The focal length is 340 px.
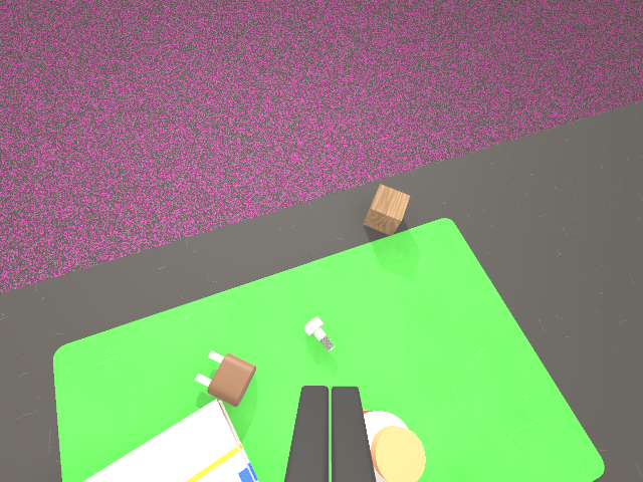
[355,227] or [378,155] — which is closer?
[355,227]

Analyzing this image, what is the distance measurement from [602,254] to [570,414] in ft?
0.693

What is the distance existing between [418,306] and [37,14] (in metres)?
2.483

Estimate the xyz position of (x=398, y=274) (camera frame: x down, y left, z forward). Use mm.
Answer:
(39, -89, 389)

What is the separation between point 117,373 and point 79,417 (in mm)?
43

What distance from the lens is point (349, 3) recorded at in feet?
6.931

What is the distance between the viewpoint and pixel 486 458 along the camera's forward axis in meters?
0.316

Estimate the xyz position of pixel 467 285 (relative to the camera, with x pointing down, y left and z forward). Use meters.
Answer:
(0.052, -0.170, 0.392)

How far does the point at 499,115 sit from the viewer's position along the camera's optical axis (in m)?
1.799

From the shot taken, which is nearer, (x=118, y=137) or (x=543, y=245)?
(x=543, y=245)

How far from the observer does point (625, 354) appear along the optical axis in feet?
1.231

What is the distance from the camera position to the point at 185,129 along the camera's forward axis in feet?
5.070

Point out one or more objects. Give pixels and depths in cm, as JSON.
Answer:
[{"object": "plug", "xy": [228, 379], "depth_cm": 30.5}, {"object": "block", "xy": [387, 210], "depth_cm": 38.2}, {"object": "bolt", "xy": [318, 332], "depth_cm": 33.7}, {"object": "bottle", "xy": [393, 448], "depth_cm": 20.0}]

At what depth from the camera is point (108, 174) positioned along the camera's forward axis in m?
1.400

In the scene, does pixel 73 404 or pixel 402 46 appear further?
pixel 402 46

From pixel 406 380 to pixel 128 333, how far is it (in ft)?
0.919

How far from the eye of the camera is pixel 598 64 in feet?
6.874

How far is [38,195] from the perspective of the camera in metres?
1.327
